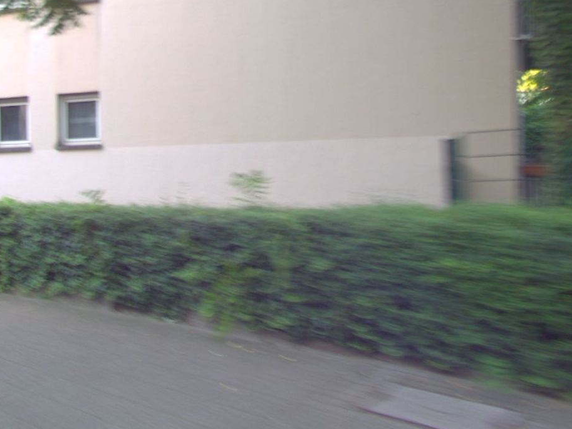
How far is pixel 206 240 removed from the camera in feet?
18.5

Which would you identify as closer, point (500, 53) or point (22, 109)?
point (500, 53)

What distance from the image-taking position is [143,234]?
611 cm

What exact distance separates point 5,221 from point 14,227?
0.95 feet

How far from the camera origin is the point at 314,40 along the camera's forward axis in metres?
10.6

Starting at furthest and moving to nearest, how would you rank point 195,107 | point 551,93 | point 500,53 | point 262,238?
point 195,107
point 500,53
point 551,93
point 262,238

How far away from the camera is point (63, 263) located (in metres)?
6.85

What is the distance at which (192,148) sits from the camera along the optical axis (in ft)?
36.7

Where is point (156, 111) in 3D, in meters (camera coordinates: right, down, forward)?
(-2.40, -1.85, 11.31)

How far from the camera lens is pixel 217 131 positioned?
1105 cm

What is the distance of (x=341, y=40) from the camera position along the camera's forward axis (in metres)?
10.6

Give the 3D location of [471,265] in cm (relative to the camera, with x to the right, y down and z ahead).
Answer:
(118, 31, 423)

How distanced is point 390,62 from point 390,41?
1.13ft

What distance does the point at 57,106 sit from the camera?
11.7 m

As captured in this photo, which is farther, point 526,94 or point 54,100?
point 54,100

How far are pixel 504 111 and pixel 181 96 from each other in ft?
17.7

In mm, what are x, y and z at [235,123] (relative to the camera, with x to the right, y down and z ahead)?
(-910, -1566, 10984)

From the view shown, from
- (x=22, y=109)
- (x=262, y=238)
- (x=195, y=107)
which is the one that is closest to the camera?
(x=262, y=238)

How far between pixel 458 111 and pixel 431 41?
1176 mm

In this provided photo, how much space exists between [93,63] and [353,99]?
195 inches

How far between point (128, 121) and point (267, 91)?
271 cm

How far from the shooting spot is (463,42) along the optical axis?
10164 millimetres

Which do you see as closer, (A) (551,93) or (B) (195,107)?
(A) (551,93)
